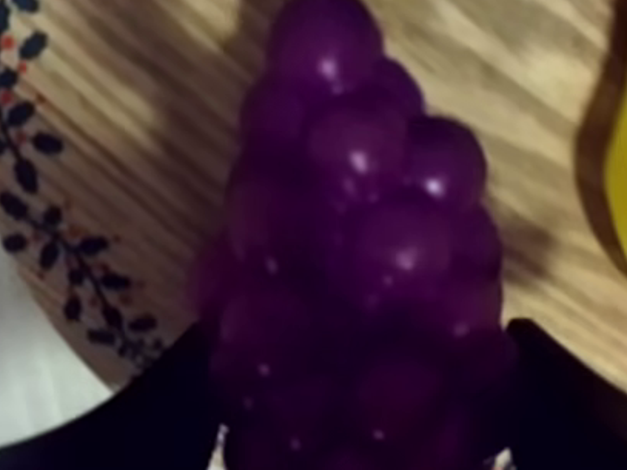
Question: Check whether the distance from the camera to the spot at pixel x=482, y=139 is below 9 cm. True or false?
Answer: False

Question: Estimate, in the real 3D scene, the distance from the spot at pixel x=119, y=350 to the spot at pixel x=482, y=139. Answer in cm.
Answer: Roughly 11.2 cm

Question: I need to know: is the spot at pixel x=573, y=222 over 10 cm from the camera? True or false?
Answer: True

Question: Range to the spot at pixel x=224, y=11 (cm)?
Answer: Roughly 12.5 cm

